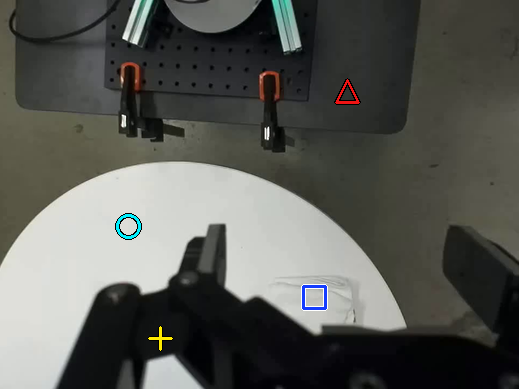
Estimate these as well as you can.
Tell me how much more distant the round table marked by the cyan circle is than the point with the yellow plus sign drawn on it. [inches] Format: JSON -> {"answer_in": 26.9}
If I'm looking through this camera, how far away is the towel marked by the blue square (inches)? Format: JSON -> {"answer_in": 28.9}
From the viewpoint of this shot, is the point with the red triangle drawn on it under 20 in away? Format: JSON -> {"answer": false}
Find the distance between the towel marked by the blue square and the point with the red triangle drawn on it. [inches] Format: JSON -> {"answer_in": 15.0}
